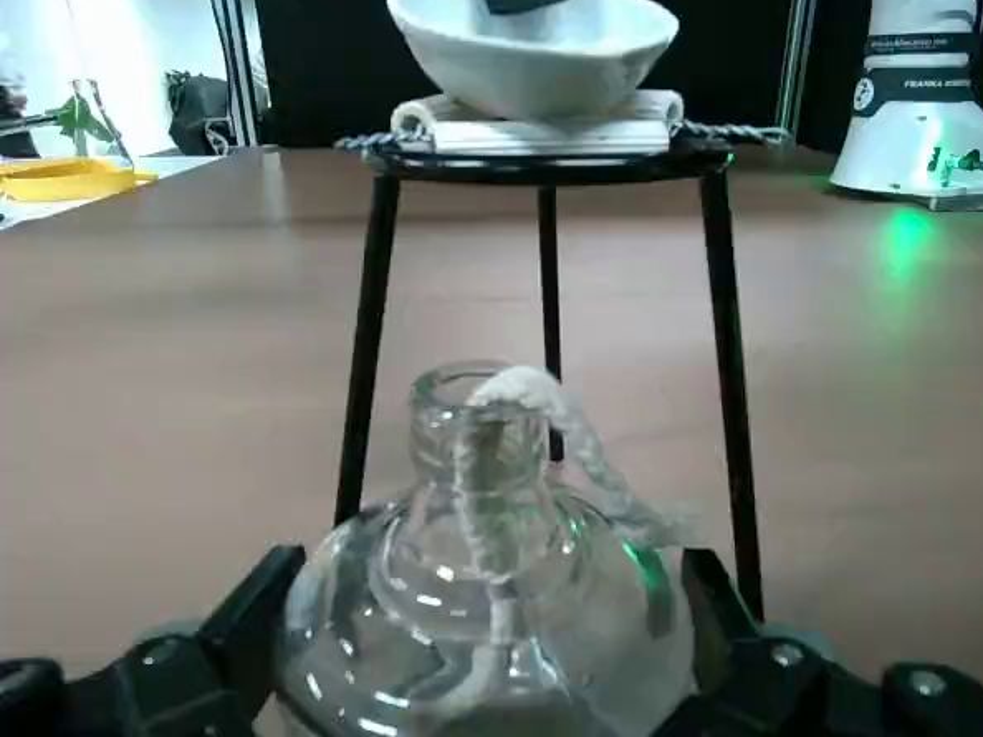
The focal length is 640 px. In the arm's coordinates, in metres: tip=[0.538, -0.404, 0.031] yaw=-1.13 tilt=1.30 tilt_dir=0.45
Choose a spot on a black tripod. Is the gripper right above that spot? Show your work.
Black tripod: at (368, 342)
Spot straight below the gripper: (498, 557)
Offset right in the image ≈ -0.028 m
Offset up in the image ≈ 0.010 m
Image right, in the arm's axes = (cos(yaw), sin(yaw)) = (cos(-1.13), sin(-1.13)) = (0.427, -0.904)
Image up, in the arm's axes = (-sin(yaw), cos(yaw)) = (0.904, 0.427)
Move = offset right × image right + offset up × image up = -0.028 × (0.427, -0.904) + 0.010 × (0.904, 0.427) = (-0.003, 0.030) m
Goal = tip + move = (0.538, -0.404) + (-0.003, 0.030) = (0.535, -0.374) m
Length of the move = √((-0.003)² + 0.030²) = 0.030 m
Lined up (within 0.02 m)? 0.030 ≥ 0.02, so no
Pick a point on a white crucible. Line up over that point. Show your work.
White crucible: at (530, 50)
Spot straight below the gripper: (498, 557)
Offset right in the image ≈ 0.011 m
Offset up in the image ≈ 0.008 m
Image right, in the arm's axes = (cos(yaw), sin(yaw)) = (cos(-1.13), sin(-1.13)) = (0.427, -0.904)
Image up, in the arm's axes = (-sin(yaw), cos(yaw)) = (0.904, 0.427)
Move = offset right × image right + offset up × image up = 0.011 × (0.427, -0.904) + 0.008 × (0.904, 0.427) = (0.012, -0.007) m
Goal = tip + move = (0.538, -0.404) + (0.012, -0.007) = (0.550, -0.411) m
Length of the move = √(0.012² + (-0.007)²) = 0.014 m
Already lined up (within 0.02 m)? 0.014 < 0.02, so yes
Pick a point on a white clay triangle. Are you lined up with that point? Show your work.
White clay triangle: at (538, 128)
Spot straight below the gripper: (498, 557)
Offset right in the image ≈ 0.012 m
Offset up in the image ≈ 0.011 m
Image right, in the arm's axes = (cos(yaw), sin(yaw)) = (cos(-1.13), sin(-1.13)) = (0.427, -0.904)
Image up, in the arm's axes = (-sin(yaw), cos(yaw)) = (0.904, 0.427)
Move = offset right × image right + offset up × image up = 0.012 × (0.427, -0.904) + 0.011 × (0.904, 0.427) = (0.015, -0.006) m
Goal = tip + move = (0.538, -0.404) + (0.015, -0.006) = (0.553, -0.410) m
Length of the move = √(0.015² + (-0.006)²) = 0.016 m
Lined up (within 0.02 m)? 0.016 < 0.02, so yes
